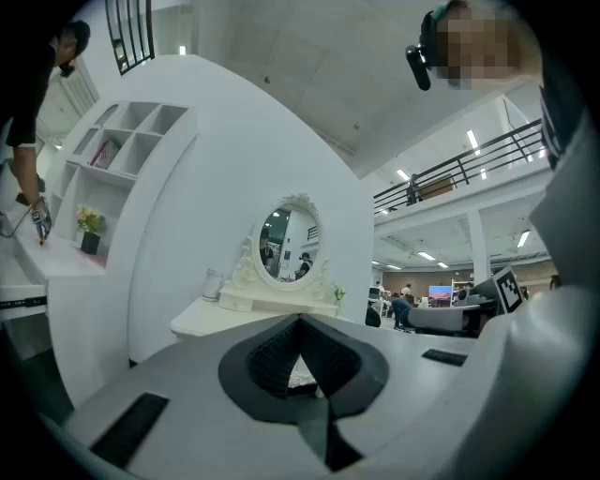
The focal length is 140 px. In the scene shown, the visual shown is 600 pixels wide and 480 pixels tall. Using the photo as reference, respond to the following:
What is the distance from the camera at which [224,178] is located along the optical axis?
2.972 feet

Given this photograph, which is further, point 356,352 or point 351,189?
point 351,189

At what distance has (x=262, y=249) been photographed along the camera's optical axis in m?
0.925

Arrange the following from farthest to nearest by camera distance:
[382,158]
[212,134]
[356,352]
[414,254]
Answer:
[414,254]
[382,158]
[212,134]
[356,352]

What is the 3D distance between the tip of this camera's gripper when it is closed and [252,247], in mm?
808

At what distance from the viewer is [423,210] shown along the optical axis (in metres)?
2.685

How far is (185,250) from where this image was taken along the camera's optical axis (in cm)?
73.4

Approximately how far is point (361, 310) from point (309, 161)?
1.518 metres

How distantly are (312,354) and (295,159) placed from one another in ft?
4.518

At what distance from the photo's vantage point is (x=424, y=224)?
9.340 feet

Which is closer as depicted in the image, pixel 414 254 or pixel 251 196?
pixel 251 196

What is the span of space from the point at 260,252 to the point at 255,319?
1.340ft

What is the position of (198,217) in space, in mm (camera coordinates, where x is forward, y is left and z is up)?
(798, 672, 145)

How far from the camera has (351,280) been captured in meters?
1.219

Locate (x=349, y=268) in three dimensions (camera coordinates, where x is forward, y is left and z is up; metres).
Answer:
(1.231, -0.434, -0.259)

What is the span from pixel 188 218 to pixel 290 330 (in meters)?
1.012

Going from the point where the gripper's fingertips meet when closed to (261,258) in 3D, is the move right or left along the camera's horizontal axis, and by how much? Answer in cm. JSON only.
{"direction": "left", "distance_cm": 26.8}

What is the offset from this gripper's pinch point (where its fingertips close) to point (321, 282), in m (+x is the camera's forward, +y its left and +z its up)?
(0.916, -0.139, -0.266)

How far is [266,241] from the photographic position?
0.965m

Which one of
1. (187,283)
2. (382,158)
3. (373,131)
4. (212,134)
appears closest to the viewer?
(187,283)

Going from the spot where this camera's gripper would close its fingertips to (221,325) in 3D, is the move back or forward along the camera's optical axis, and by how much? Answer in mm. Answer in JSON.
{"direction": "forward", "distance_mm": 341}

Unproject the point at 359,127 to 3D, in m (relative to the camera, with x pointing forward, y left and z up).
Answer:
(3.780, -1.934, 3.741)

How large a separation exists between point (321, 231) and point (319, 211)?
161mm

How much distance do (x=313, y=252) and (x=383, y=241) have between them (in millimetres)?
4348

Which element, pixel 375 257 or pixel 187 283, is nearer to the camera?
pixel 187 283

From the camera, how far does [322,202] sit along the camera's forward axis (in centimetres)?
122.9

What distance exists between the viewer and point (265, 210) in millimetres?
932
